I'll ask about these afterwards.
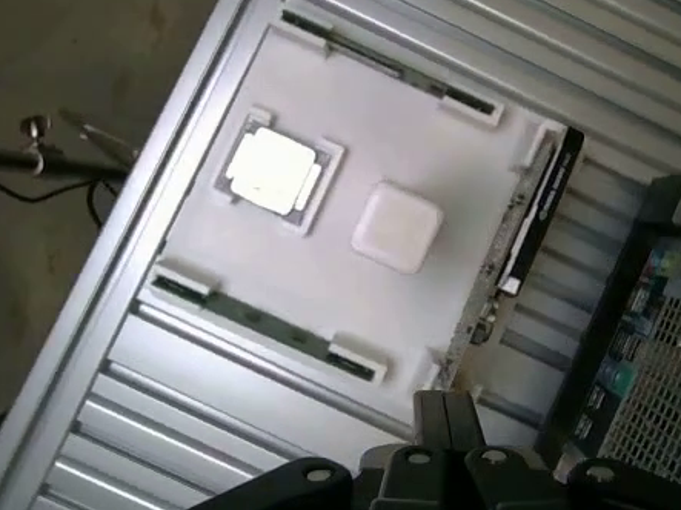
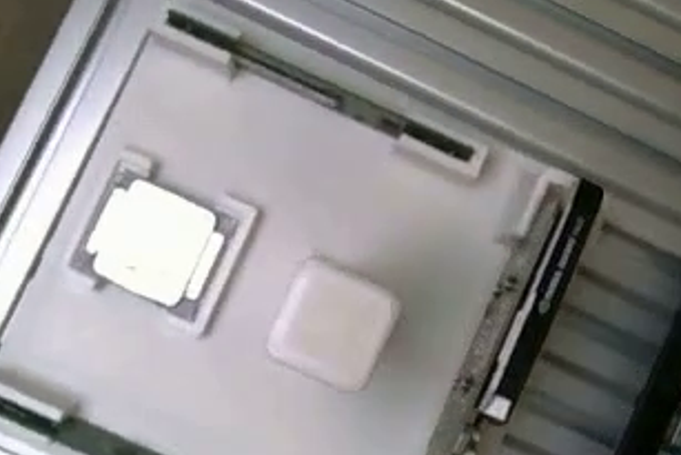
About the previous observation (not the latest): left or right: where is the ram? Right.
